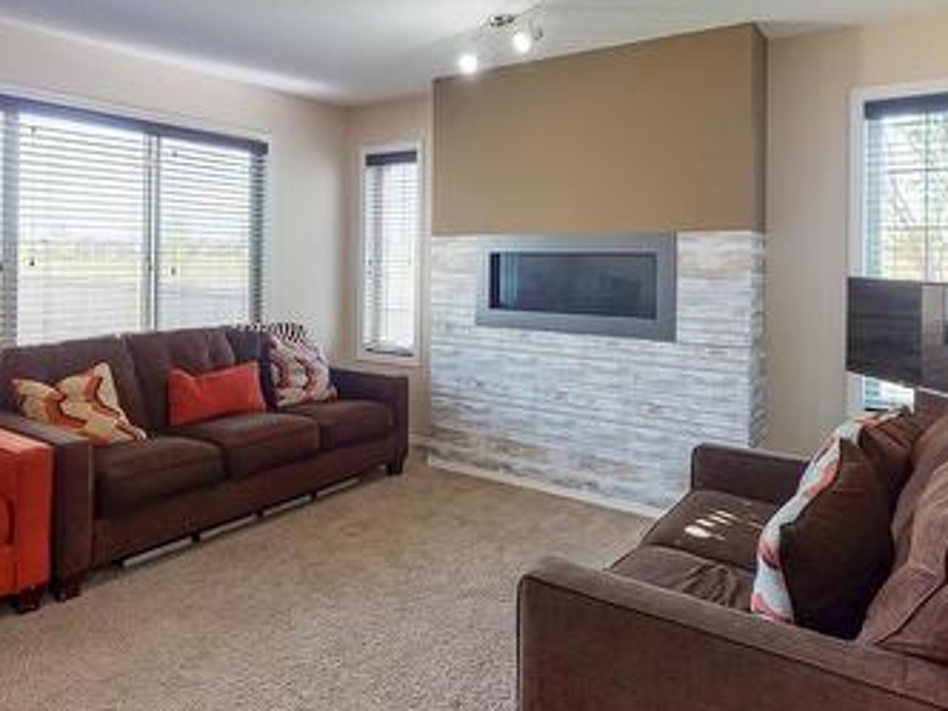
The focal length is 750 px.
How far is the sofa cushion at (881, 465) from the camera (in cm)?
210.9
